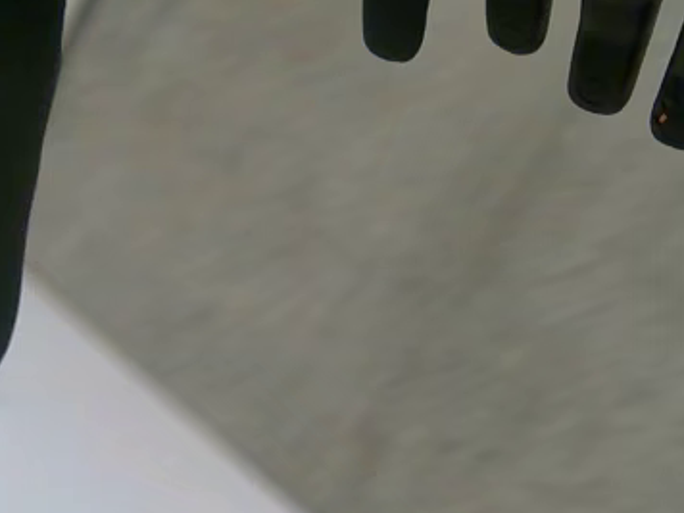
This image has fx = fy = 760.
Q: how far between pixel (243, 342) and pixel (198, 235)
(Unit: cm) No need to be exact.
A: 13cm
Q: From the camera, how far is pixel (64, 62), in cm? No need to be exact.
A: 98cm
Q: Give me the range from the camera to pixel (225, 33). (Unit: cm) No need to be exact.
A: 88cm
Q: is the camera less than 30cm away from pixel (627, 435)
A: No
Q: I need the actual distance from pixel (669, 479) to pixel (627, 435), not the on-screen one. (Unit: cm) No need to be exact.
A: 5cm
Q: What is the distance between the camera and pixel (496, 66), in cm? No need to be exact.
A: 74cm
